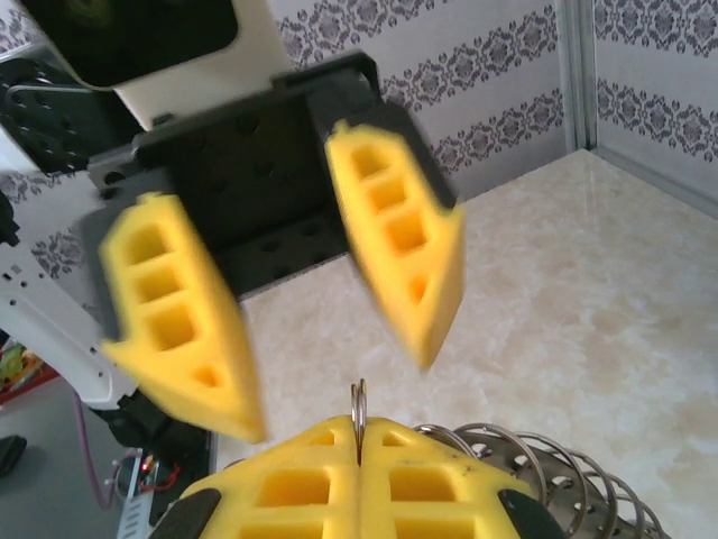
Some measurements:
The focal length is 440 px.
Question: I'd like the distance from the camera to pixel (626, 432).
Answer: 0.409 metres.

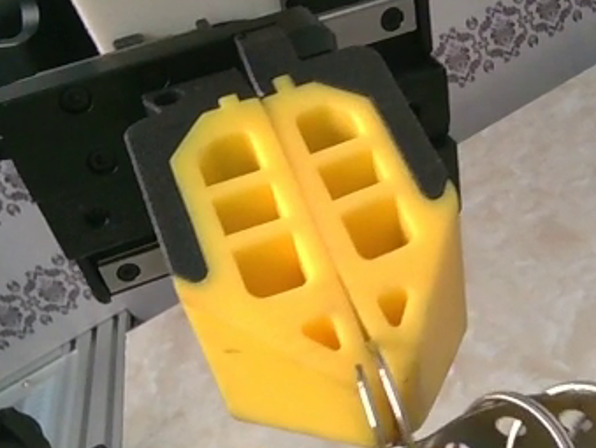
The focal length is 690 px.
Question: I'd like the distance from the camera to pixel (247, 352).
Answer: 0.110 metres.

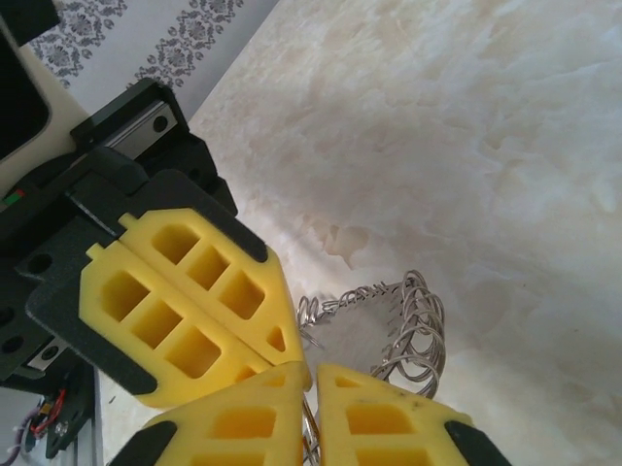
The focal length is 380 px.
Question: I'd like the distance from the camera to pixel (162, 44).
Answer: 0.652 metres.

